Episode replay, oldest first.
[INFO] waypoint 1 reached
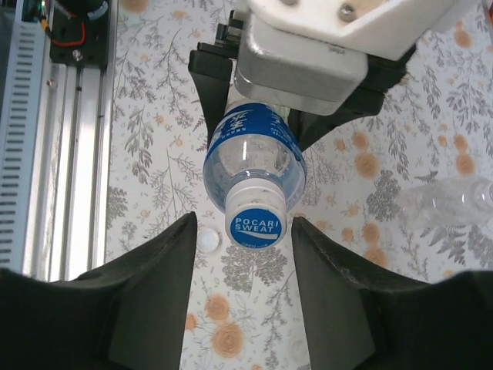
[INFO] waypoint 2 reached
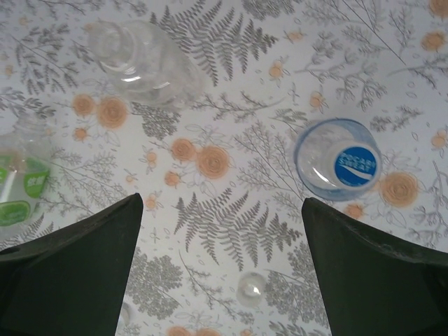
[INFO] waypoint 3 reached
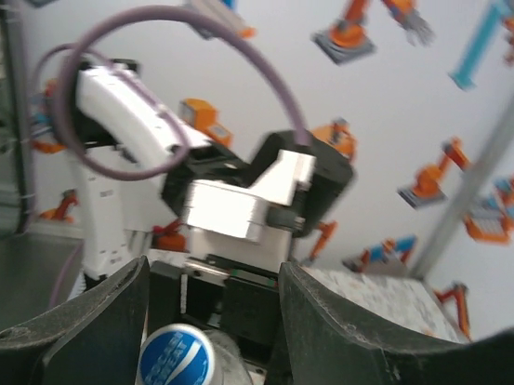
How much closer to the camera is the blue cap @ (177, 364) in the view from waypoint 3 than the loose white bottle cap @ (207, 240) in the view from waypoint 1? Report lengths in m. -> 0.268 m
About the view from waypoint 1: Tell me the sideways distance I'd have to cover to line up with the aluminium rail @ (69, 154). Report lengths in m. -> Left: 0.229 m
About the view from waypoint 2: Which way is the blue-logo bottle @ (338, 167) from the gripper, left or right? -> Right
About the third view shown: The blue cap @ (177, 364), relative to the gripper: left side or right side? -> Left
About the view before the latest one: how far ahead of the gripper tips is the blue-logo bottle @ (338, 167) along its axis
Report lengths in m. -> 0.026 m
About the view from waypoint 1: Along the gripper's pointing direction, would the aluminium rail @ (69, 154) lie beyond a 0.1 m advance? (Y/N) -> Y
